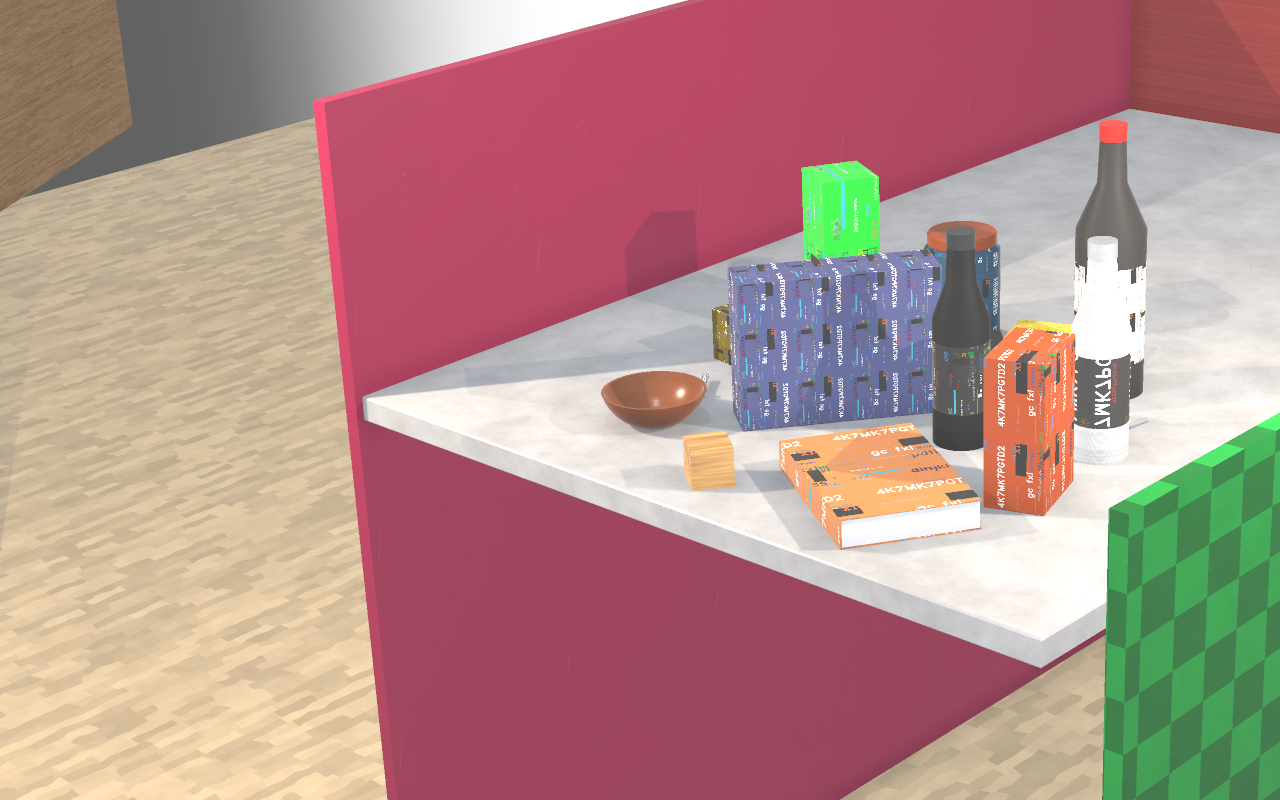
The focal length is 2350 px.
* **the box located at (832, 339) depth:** 2.51 m
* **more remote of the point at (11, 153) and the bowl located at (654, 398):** The point at (11, 153)
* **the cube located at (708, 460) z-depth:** 2.38 m
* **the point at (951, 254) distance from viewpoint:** 2.39 m
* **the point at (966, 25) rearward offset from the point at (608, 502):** 0.91 m
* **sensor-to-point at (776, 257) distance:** 3.08 m
